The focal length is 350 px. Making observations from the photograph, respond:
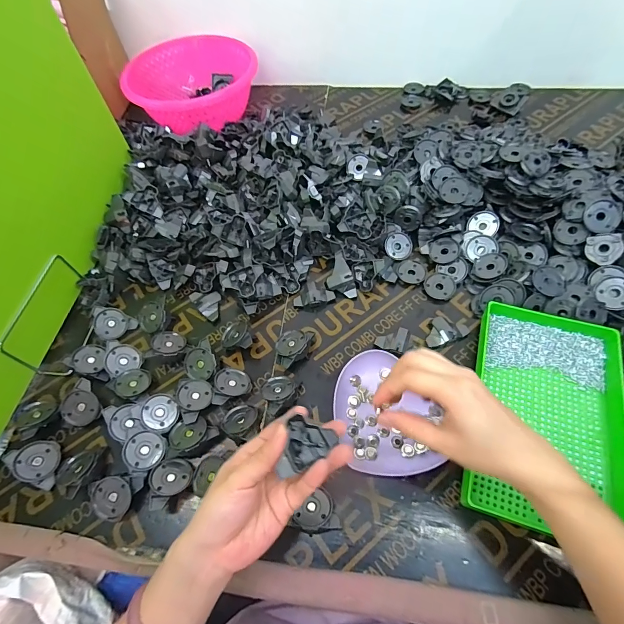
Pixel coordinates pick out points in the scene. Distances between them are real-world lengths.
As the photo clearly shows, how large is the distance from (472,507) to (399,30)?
0.827m

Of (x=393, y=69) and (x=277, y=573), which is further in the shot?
(x=393, y=69)

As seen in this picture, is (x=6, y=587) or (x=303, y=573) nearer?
(x=303, y=573)

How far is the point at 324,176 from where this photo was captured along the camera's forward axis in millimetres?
579

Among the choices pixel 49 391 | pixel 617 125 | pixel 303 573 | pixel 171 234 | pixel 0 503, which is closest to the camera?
pixel 303 573

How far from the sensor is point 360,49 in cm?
73.8

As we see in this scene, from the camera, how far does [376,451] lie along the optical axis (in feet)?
1.319

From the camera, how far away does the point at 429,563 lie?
351 millimetres

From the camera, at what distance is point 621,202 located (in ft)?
1.501

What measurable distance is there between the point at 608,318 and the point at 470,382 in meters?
0.303

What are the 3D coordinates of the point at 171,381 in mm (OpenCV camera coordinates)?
(-185, 92, 467)

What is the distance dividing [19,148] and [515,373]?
0.565m

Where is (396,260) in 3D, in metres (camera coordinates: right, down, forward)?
(0.128, -0.078, 0.540)

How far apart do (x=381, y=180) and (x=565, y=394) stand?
0.379 m

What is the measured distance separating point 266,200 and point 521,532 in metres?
0.535

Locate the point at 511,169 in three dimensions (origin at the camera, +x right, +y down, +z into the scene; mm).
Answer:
(288, -207, 512)

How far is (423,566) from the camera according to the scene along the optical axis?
13.76 inches

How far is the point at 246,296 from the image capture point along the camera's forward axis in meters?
0.487

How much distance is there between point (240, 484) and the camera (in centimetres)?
28.4

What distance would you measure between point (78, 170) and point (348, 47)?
0.608 metres

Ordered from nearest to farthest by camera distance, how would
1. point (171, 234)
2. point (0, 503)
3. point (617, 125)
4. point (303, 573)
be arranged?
1. point (303, 573)
2. point (0, 503)
3. point (171, 234)
4. point (617, 125)

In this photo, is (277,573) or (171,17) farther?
(171,17)

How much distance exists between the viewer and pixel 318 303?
0.504 metres
